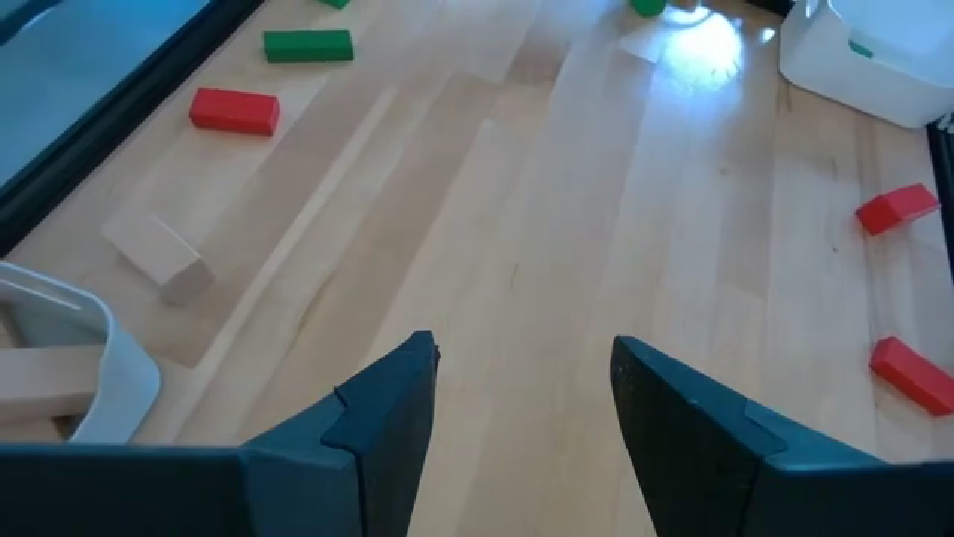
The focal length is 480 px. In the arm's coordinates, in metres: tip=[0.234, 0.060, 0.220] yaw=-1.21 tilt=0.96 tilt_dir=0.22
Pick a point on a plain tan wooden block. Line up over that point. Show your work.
Plain tan wooden block: pixel (157, 251)
Going straight down, the gripper lands at: (428, 511)
Error right in the picture ≈ -0.184 m
Error up in the picture ≈ 0.136 m
Picture right, in the arm's axes = (cos(yaw), sin(yaw)) = (cos(-1.21), sin(-1.21)) = (0.353, -0.936)
Picture up, in the arm's axes = (-sin(yaw), cos(yaw)) = (0.936, 0.353)
Move = error right * picture right + error up * picture up = -0.184 * (0.353, -0.936) + 0.136 * (0.936, 0.353) = (0.062, 0.220) m
Goal = tip + move = (0.234, 0.060) + (0.062, 0.220) = (0.296, 0.280) m
Distance to move = sqrt(0.062^2 + 0.220^2) = 0.229 m
Lined up before moving (within 0.02 m)? 0.229 >= 0.02, so no
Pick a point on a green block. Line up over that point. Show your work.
Green block: pixel (306, 45)
Going straight down, the gripper lands at: (428, 511)
Error right in the picture ≈ -0.138 m
Error up in the picture ≈ 0.364 m
Picture right, in the arm's axes = (cos(yaw), sin(yaw)) = (cos(-1.21), sin(-1.21)) = (0.353, -0.936)
Picture up, in the arm's axes = (-sin(yaw), cos(yaw)) = (0.936, 0.353)
Move = error right * picture right + error up * picture up = -0.138 * (0.353, -0.936) + 0.364 * (0.936, 0.353) = (0.292, 0.258) m
Goal = tip + move = (0.234, 0.060) + (0.292, 0.258) = (0.526, 0.318) m
Distance to move = sqrt(0.292^2 + 0.258^2) = 0.390 m
Lined up before moving (within 0.02 m)? 0.390 >= 0.02, so no
